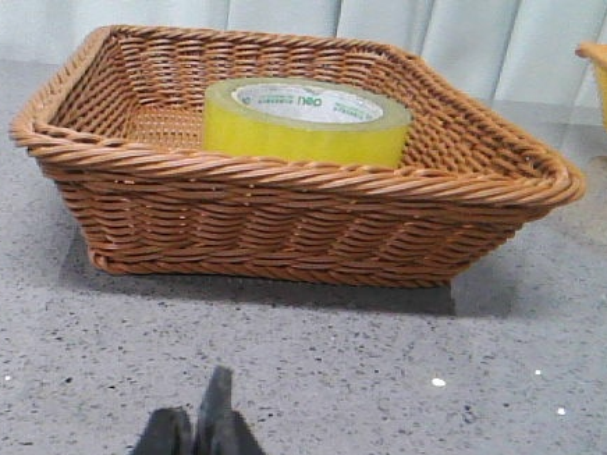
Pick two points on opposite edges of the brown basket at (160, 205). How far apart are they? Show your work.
Actual span ~ 23.0 cm
Edges: (19, 143), (578, 172)
Span in pixels = sqrt((578 - 19)**2 + (172 - 143)**2) = 560 px
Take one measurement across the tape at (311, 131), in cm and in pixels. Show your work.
Actual span ~ 10.5 cm
Edges: (203, 112), (407, 129)
Span in pixels = sqrt((407 - 203)**2 + (129 - 112)**2) = 205 px
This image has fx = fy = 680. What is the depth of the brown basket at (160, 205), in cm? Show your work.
Depth = focal length * actual span / span in pixels = 680 * 23.0 / 560 = 27.9 cm
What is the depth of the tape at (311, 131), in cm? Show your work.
Depth = focal length * actual span / span in pixels = 680 * 10.5 / 205 = 34.8 cm
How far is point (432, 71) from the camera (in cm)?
47.5
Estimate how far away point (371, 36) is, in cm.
73.0
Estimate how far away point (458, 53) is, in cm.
75.2
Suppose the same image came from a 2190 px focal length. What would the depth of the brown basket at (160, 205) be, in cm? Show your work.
Depth = focal length * actual span / span in pixels = 2190 * 23.0 / 560 = 89.9 cm
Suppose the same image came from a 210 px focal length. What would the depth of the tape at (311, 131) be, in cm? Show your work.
Depth = focal length * actual span / span in pixels = 210 * 10.5 / 205 = 10.8 cm
